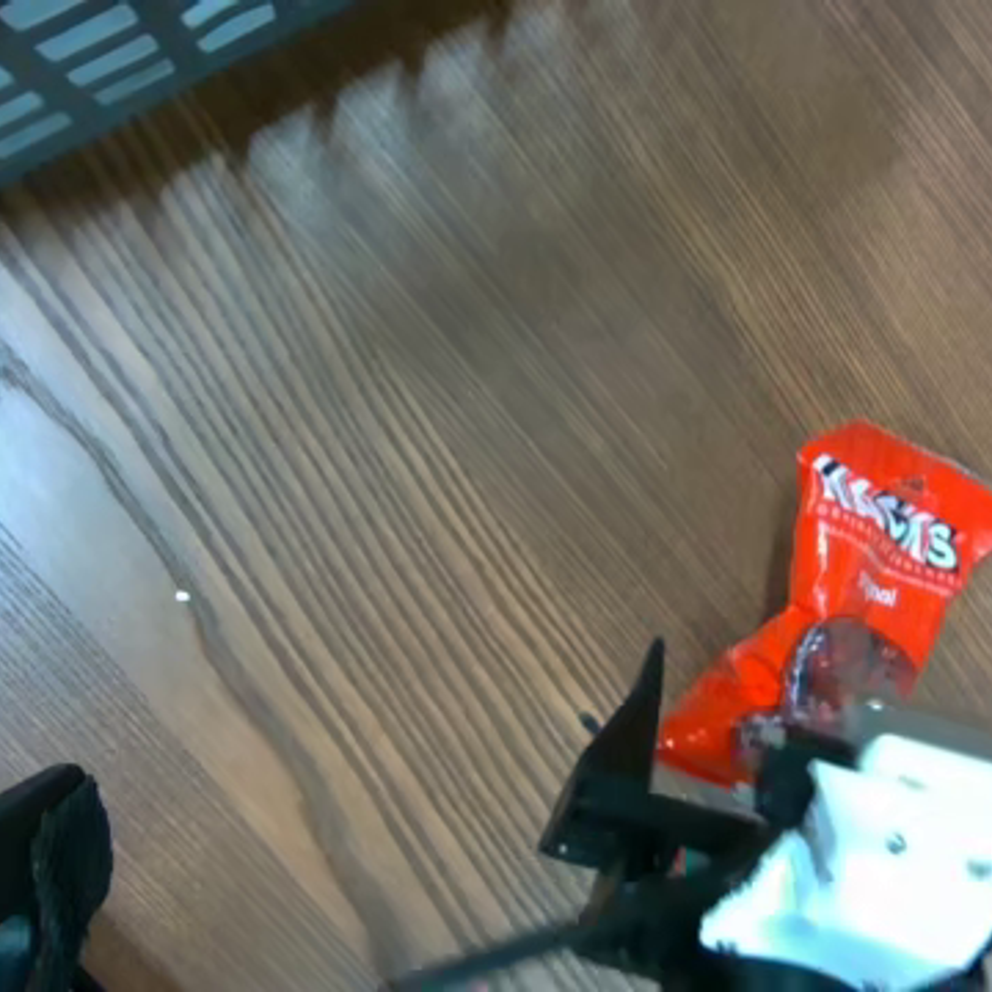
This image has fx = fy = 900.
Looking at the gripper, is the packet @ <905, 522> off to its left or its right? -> To bring the tool in line with the packet @ <905, 522>, nudge it right.
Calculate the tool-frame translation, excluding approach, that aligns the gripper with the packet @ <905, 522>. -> The in-plane displacement from the gripper axis to the packet @ <905, 522> amounts to 13.2 centimetres to the right and 8.4 centimetres down.
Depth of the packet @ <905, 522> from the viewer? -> The packet @ <905, 522> has a depth from the camera of 33.6 centimetres.
